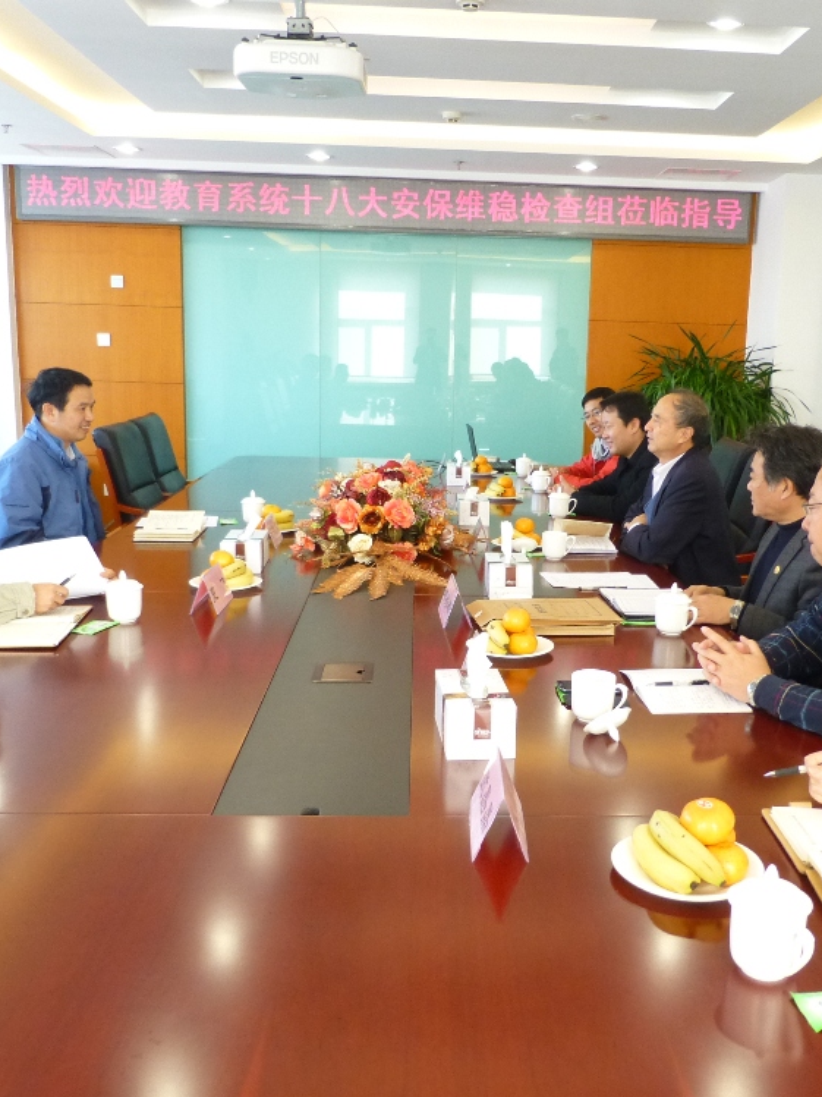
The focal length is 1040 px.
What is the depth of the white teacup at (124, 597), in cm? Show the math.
Edge pixels: (122, 571), (122, 624)
Real size ≈ 13.8 cm
Size in pixels = 624 − 571 = 53 px
Distance = focal length × real size / size in pixels = 1040 × 13.8 / 53 = 270.8 cm
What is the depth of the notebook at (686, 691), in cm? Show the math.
Edge pixels: (621, 671), (751, 710)
Real size ≈ 29.8 cm
Size in pixels = √((751 − 621)² + (710 − 671)²) = 136 px
Distance = focal length × real size / size in pixels = 1040 × 29.8 / 136 = 227.9 cm
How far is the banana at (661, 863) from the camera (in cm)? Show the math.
Edge pixels: (632, 833), (691, 892)
Real size ≈ 11.8 cm
Size in pixels = √((691 − 632)² + (892 − 833)²) = 83 px
Distance = focal length × real size / size in pixels = 1040 × 11.8 / 83 = 147.9 cm
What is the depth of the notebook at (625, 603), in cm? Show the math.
Edge pixels: (599, 590), (659, 592)
Real size ≈ 18.0 cm
Size in pixels = √((659 − 599)² + (592 − 590)²) = 60 px
Distance = focal length × real size / size in pixels = 1040 × 18.0 / 60 = 312.0 cm
